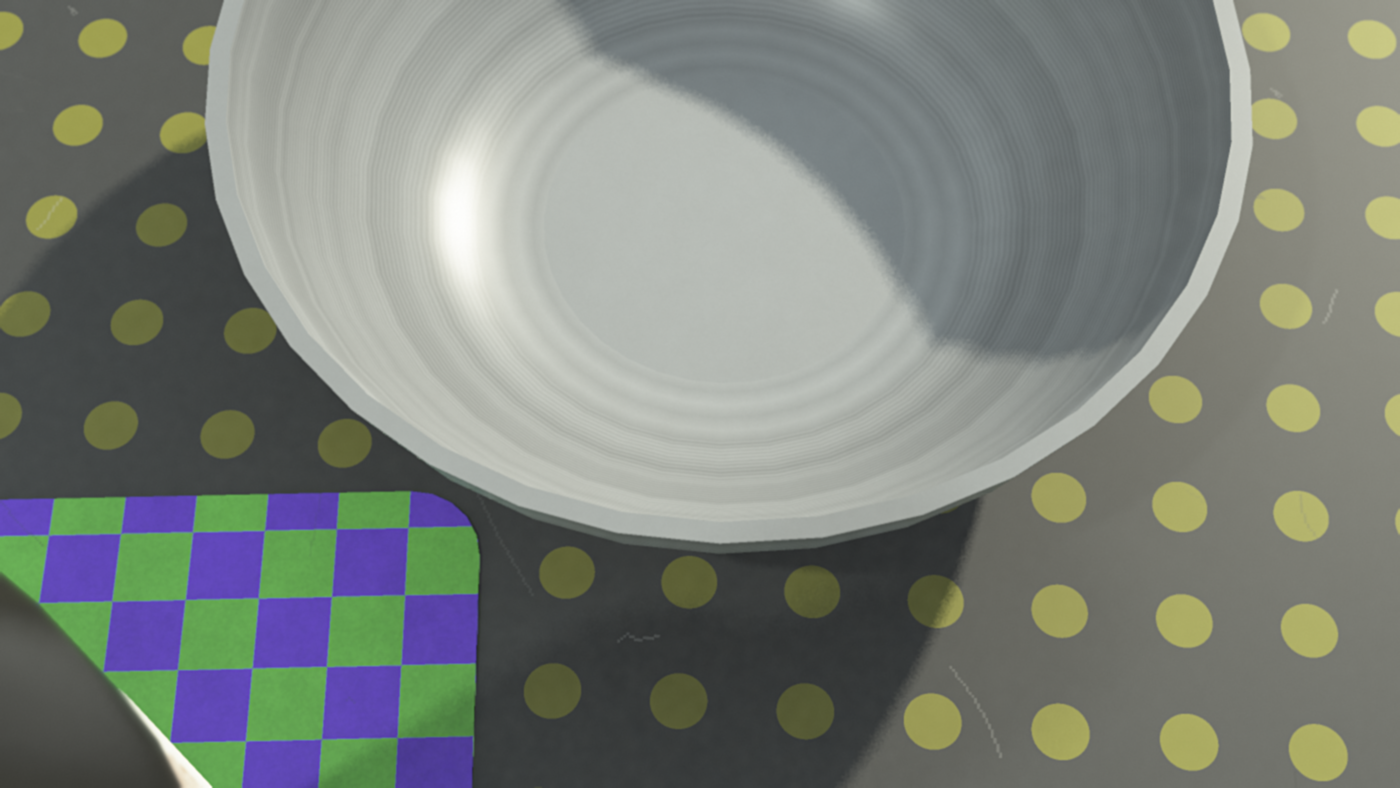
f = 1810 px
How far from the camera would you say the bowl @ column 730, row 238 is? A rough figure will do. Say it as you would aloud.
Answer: three hundred nine millimetres
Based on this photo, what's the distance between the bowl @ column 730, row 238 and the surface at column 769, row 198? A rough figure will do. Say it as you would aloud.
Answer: eleven millimetres
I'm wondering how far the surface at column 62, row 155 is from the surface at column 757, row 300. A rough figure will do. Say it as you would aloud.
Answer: one hundred twenty-seven millimetres
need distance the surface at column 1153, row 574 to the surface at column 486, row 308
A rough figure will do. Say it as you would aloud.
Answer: one hundred sixteen millimetres
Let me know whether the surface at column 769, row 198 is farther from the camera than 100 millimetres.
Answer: yes
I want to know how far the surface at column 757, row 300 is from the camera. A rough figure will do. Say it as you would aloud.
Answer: three hundred four millimetres
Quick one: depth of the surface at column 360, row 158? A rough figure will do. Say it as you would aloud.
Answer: two hundred ninety-seven millimetres
